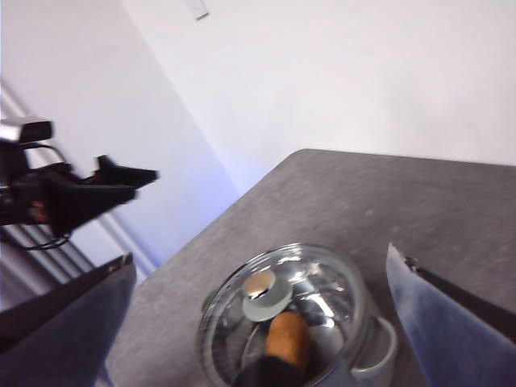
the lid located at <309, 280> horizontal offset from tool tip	6.7 cm right
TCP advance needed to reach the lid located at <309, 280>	33.8 cm
